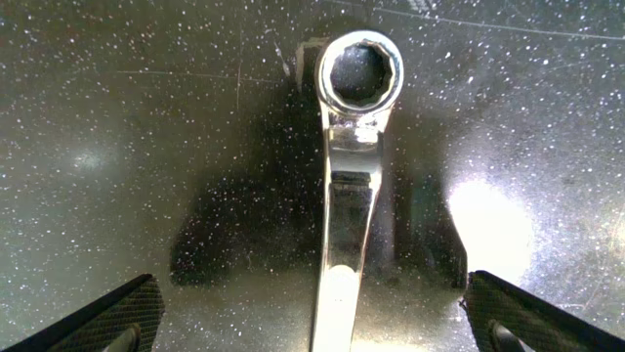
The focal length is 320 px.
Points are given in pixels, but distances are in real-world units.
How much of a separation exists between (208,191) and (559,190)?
0.106 m

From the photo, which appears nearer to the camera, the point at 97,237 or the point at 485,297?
the point at 485,297

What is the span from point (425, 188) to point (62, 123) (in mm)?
111

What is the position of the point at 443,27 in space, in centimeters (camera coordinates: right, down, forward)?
(3.8, -4.1, 8.6)

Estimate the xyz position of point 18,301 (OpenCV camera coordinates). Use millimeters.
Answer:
(-100, 43, 109)

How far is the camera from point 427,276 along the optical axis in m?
0.102

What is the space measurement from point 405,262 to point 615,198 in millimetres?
65

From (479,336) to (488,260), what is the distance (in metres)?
0.025

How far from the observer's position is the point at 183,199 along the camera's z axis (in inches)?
3.88

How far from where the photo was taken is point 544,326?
64mm

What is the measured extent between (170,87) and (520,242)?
0.116 metres

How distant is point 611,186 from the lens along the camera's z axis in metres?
0.093

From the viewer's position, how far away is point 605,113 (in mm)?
89

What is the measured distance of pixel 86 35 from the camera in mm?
88

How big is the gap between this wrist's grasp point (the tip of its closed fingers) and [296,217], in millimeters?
23

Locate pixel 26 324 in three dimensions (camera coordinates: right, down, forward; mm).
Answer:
(-99, 52, 111)

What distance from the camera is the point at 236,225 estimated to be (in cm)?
10.0

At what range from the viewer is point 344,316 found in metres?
0.094

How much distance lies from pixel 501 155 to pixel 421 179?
0.079ft

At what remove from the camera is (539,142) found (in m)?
0.091

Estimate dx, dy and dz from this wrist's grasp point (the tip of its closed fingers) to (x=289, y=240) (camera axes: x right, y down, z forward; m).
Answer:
(-0.005, -0.016, 0.004)

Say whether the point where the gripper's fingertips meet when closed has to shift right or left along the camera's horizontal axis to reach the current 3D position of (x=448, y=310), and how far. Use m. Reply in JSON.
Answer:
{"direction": "right", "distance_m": 0.047}
